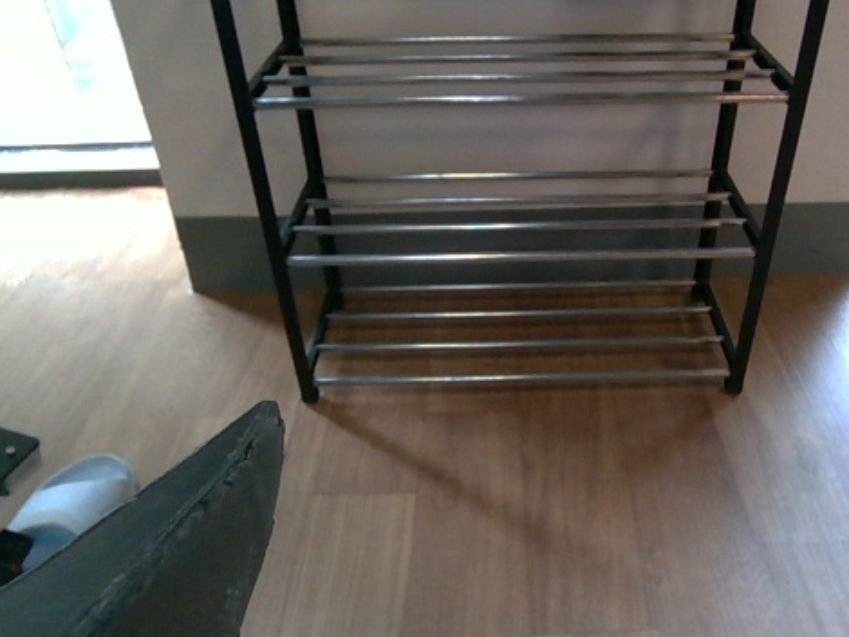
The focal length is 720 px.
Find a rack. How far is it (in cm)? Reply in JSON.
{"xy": [618, 284], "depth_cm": 98.5}
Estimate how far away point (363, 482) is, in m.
0.718
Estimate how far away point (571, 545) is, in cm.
66.1
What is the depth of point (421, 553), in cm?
65.4
